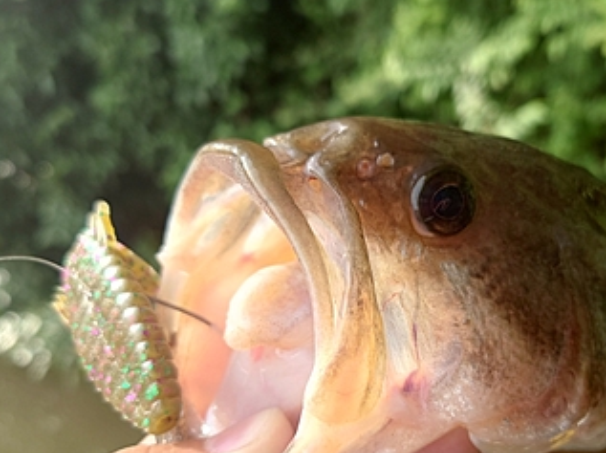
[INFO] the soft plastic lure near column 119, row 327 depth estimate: 200 mm
